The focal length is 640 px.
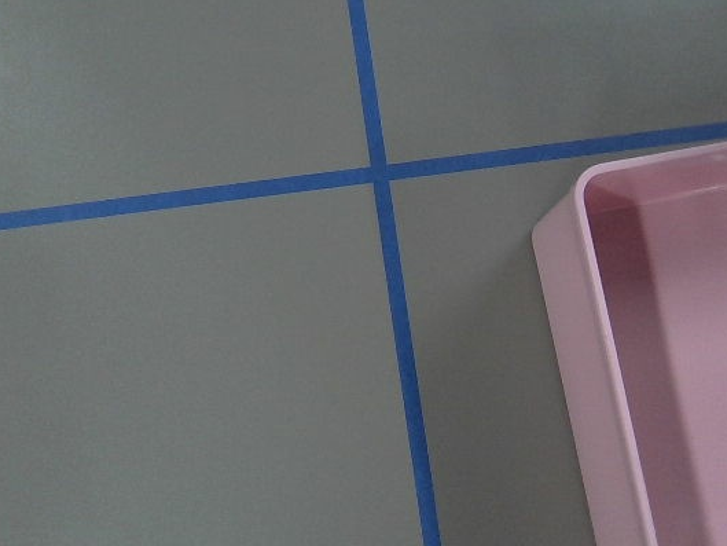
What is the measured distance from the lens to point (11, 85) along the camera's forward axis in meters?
0.383

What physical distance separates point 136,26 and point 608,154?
11.77 inches

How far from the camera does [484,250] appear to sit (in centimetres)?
38.5

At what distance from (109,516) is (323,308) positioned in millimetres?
169

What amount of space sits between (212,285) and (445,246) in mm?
141

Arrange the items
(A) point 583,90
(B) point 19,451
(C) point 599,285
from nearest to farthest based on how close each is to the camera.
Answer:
1. (C) point 599,285
2. (B) point 19,451
3. (A) point 583,90

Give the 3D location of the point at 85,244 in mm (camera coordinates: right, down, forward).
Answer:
(-164, -17, 377)

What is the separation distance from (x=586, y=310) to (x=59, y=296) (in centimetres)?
29.2

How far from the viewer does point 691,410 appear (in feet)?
1.231

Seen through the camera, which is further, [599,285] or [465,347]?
[465,347]

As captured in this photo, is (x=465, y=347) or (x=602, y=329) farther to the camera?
(x=465, y=347)

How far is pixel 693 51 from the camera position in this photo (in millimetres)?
398

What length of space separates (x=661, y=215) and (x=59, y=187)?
0.361 m

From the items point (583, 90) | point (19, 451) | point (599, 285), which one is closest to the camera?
point (599, 285)

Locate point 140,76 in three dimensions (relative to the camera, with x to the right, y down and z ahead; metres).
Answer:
(-0.135, -0.119, 0.386)

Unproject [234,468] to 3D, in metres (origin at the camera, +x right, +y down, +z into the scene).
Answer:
(-0.074, 0.112, 0.370)

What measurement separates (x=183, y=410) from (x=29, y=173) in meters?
0.168

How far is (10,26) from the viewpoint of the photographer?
1.266 ft

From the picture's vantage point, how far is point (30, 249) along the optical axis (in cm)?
37.6

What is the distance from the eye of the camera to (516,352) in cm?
38.0

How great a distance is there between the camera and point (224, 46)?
389 mm

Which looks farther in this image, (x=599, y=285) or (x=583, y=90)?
(x=583, y=90)

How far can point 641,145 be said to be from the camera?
39.3 cm
